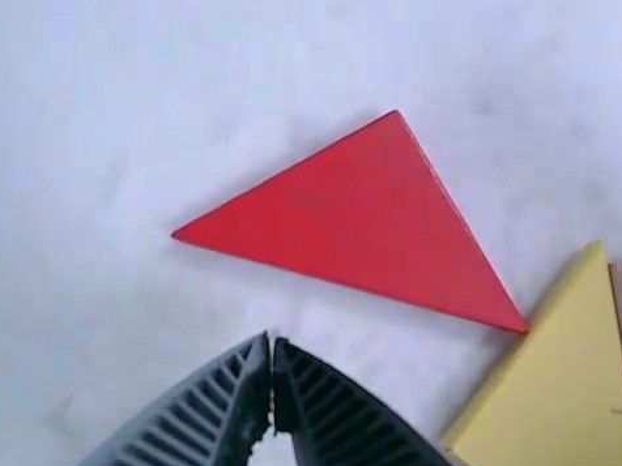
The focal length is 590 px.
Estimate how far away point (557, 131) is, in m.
0.17
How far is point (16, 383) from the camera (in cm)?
15.5
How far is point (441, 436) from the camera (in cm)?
15.6
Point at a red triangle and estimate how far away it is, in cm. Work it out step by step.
Position in the image: (357, 231)
Edges: (348, 286), (396, 111)
Size in the image = sqrt((396 - 348)^2 + (286 - 111)^2) = 181 px
Real size ≈ 4.8 cm
Distance = focal length * real size / size in the image = 590 * 4.8 / 181 = 15.6 cm
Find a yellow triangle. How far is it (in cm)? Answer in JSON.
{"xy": [566, 448], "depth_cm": 14.8}
